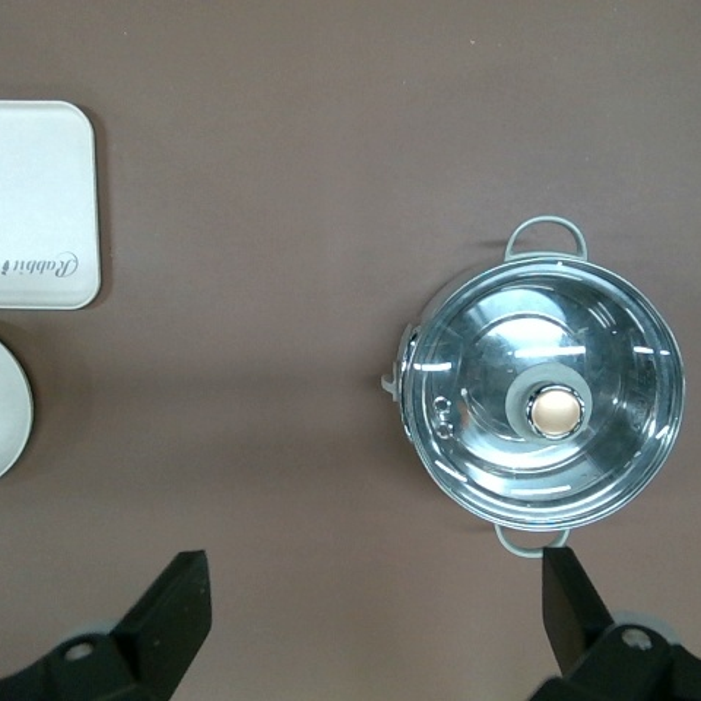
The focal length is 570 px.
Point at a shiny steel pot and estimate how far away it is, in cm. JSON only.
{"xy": [535, 383], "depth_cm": 45.1}
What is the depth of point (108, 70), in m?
0.597
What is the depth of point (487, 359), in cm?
57.5
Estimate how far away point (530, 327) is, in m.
0.577
